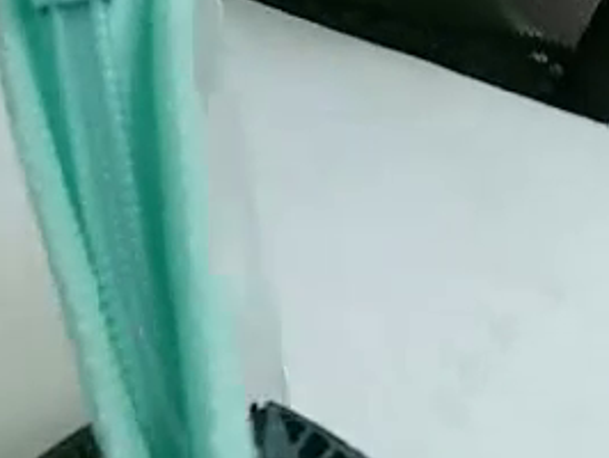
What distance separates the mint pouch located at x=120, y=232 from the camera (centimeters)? around 10.0 centimeters
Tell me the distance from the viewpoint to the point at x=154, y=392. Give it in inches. around 4.1 inches
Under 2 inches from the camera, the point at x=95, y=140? no
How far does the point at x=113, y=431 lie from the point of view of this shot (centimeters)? around 10.1 centimeters
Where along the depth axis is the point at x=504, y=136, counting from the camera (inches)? around 16.1 inches
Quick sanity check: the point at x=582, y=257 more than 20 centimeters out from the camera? yes
